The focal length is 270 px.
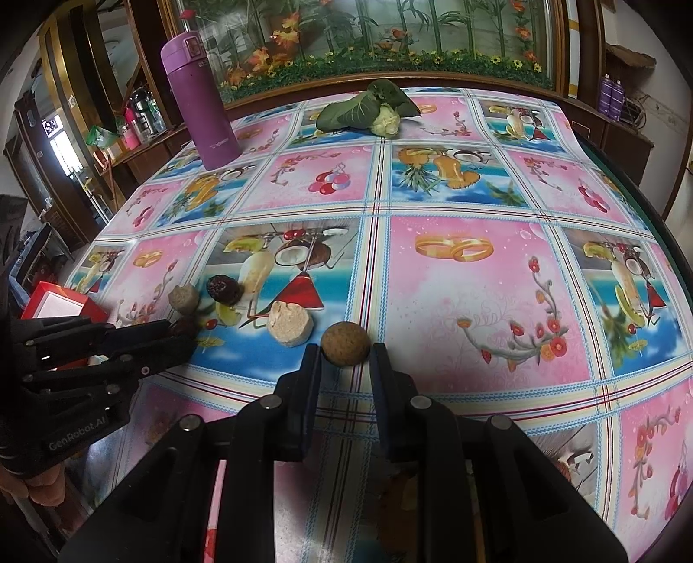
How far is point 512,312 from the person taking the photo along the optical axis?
5.11 inches

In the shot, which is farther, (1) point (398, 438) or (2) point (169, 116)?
(2) point (169, 116)

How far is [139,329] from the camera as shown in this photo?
0.132m

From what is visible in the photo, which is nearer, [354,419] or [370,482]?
[370,482]

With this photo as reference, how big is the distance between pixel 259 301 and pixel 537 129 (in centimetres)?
45.2

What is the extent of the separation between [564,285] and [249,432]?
0.625 ft

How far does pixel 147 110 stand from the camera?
1065mm

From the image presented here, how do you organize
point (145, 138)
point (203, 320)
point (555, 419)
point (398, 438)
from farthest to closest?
1. point (145, 138)
2. point (203, 320)
3. point (555, 419)
4. point (398, 438)

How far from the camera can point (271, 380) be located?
0.130m

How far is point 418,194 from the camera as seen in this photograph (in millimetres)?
209

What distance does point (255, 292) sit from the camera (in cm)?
17.0

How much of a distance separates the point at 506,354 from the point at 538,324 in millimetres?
31

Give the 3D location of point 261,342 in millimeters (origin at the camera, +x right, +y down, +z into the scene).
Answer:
(-47, 33, 146)

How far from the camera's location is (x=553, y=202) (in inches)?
7.19

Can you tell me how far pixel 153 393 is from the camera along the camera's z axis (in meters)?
0.132

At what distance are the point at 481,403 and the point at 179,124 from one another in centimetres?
174.8

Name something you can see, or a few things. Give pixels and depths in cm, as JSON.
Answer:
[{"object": "brown round fruit", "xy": [345, 344], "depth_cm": 11.7}]

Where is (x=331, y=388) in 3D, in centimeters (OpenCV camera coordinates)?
(-0.6, 5.0, 12.3)
